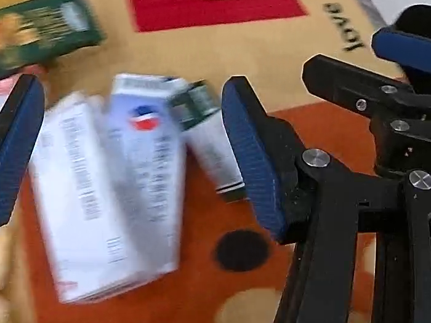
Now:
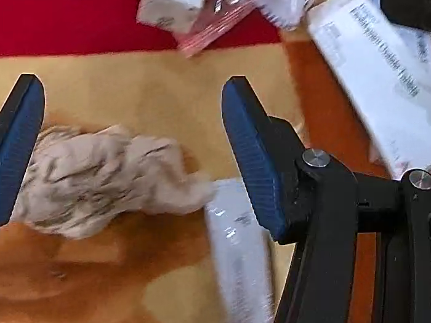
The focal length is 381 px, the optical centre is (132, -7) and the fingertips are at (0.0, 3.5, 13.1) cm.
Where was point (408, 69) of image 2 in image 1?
[97, 189]
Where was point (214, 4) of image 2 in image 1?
out of view
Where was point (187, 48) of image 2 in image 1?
out of view
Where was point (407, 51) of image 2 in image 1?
[109, 166]
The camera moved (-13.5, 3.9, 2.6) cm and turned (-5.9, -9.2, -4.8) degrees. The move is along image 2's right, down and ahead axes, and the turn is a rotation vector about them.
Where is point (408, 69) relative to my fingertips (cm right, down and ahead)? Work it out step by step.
In image 1: (97, 189)
Lens distortion: too large to triangulate
Depth ~ 15.0 cm
Right of the camera ~ 13.7 cm
Down from the camera ~ 3.8 cm
Offset = (right, down, depth) - fingertips = (13.7, 3.8, 15.0) - (0.0, 3.5, 13.1) = (13.7, 0.3, 1.9) cm
Between the fingers? no
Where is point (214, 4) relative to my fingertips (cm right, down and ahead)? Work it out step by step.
In image 1: out of view, so can't triangulate
Depth ~ 20.8 cm
Right of the camera = (x - centre x) * depth / focal length = (214 - 132) * 20.8 / 381 = 4.5 cm
Down from the camera = (y - centre y) * depth / focal length = (4 - (-7)) * 20.8 / 381 = 0.6 cm
Offset = (right, down, depth) - fingertips = (4.5, 0.6, 20.8) - (0.0, 3.5, 13.1) = (4.5, -2.9, 7.7) cm
Between the fingers? no
